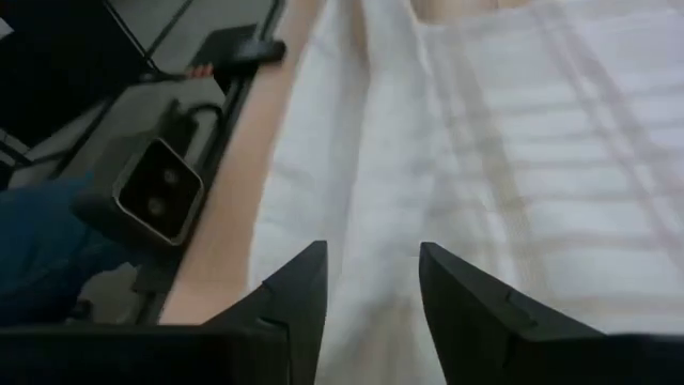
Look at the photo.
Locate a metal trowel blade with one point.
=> I can't see the metal trowel blade here.
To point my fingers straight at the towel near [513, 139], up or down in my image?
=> Up.
